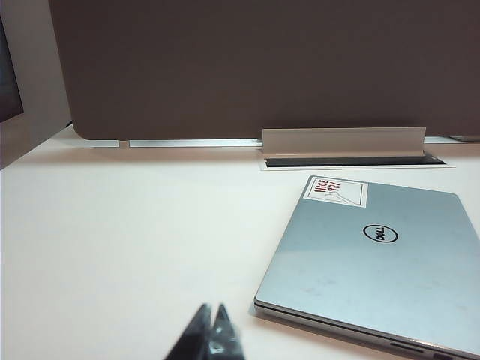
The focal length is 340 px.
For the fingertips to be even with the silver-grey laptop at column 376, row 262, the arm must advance 0.221 m.
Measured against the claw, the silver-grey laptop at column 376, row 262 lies right.
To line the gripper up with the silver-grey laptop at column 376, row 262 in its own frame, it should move 0.149 m to the right and 0.181 m down.
